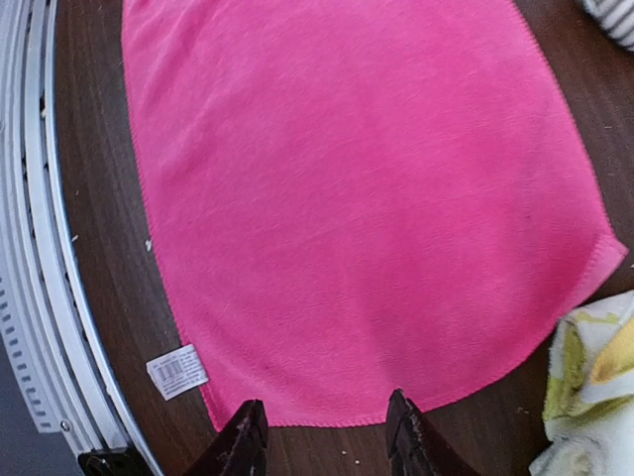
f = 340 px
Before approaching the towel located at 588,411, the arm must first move 6.5 inches right and 2.8 inches down.
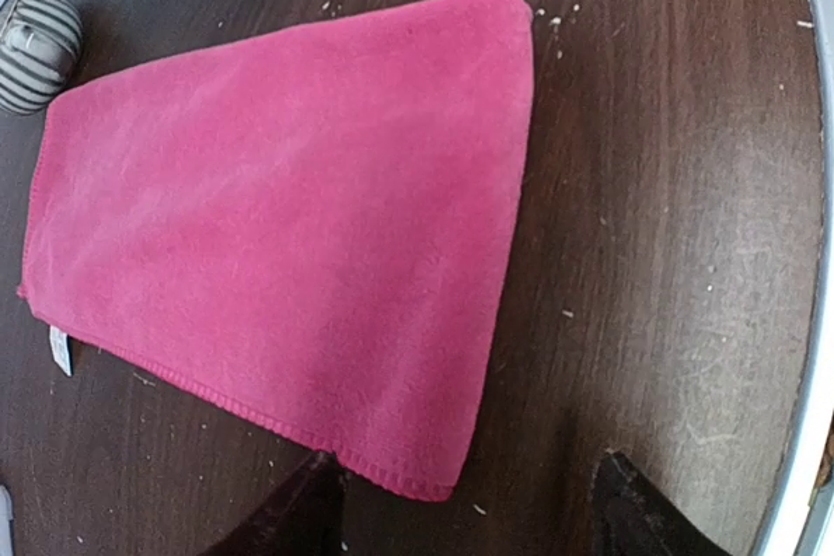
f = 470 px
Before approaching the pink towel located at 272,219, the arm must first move 2.6 inches left and 1.1 inches up.
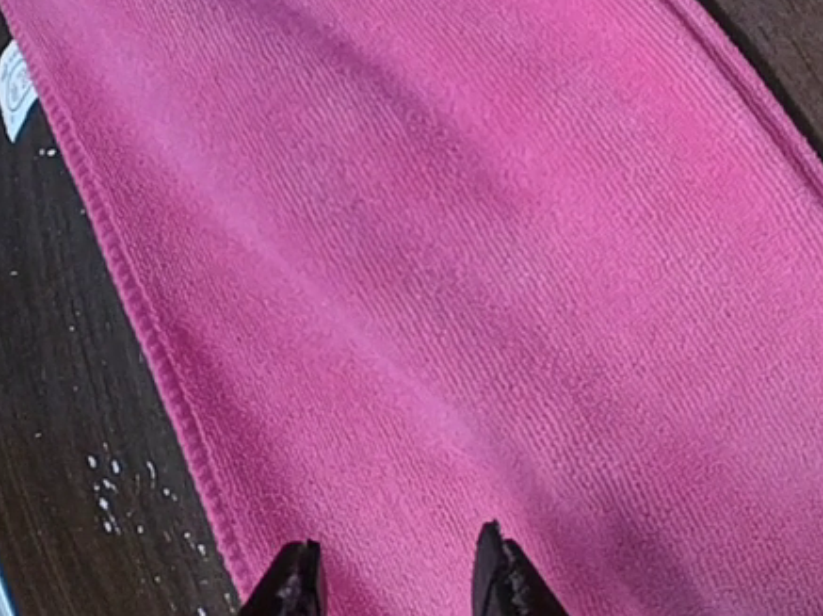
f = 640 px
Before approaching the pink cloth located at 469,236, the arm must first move 0.5 inches right and 1.4 inches up.
